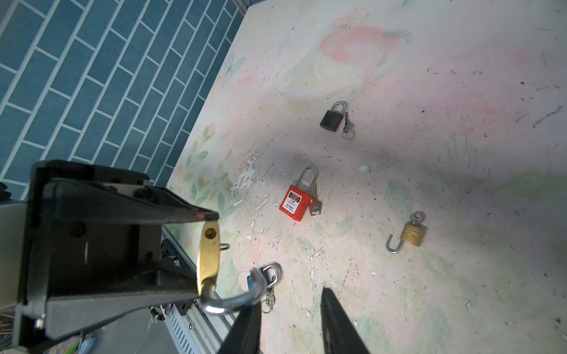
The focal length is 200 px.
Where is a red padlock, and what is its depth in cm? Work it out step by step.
Location: (296, 202)
Edge pixels: (289, 186), (312, 198)
Apparent size = √((312 − 289)² + (198 − 186)²) = 26 px
Actual size ≈ 4.2 cm
Distance = focal length × actual size ÷ apparent size = 200 × 4.2 ÷ 26 = 32.3 cm
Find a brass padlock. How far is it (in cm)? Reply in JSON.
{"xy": [412, 232], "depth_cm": 23.7}
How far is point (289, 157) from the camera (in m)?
0.386
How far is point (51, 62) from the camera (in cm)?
44.6
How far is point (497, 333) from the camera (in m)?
0.186
